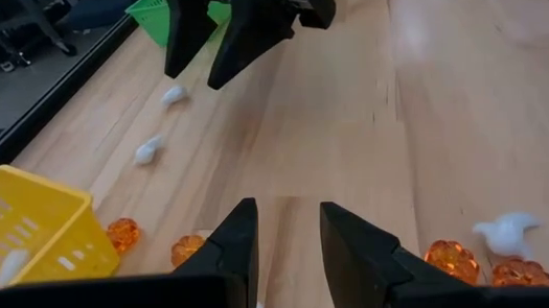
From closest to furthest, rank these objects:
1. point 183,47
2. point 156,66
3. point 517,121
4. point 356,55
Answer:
point 517,121
point 183,47
point 356,55
point 156,66

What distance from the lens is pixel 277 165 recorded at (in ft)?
0.803

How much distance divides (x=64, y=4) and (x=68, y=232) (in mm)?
3924

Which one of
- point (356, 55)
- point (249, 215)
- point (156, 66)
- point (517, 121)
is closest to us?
point (249, 215)

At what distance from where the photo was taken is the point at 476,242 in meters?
0.167

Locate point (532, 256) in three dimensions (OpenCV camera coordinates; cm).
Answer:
(12.1, 4.8, 15.6)

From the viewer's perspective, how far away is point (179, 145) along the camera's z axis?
29.4cm

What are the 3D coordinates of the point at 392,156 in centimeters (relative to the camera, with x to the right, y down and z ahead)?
(7.8, 0.1, 22.2)

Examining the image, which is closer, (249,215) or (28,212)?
(249,215)

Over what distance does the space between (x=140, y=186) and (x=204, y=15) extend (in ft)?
0.545

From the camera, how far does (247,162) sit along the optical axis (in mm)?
255

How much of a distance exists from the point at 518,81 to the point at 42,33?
4093mm

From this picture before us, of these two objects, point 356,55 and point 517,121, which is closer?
point 517,121

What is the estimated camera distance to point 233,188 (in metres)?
0.240

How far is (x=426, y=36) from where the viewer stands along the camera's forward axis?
1.027ft

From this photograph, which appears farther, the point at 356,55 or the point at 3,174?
the point at 356,55

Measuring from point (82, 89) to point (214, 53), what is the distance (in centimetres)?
18.5

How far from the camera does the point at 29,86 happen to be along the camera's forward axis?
2848 mm

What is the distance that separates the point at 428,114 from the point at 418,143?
0.100 ft

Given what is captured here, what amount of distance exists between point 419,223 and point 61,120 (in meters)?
0.395

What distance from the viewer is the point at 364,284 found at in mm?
74

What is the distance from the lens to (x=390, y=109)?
0.837 feet

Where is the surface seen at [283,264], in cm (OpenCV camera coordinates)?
(0.5, 6.2, 18.7)
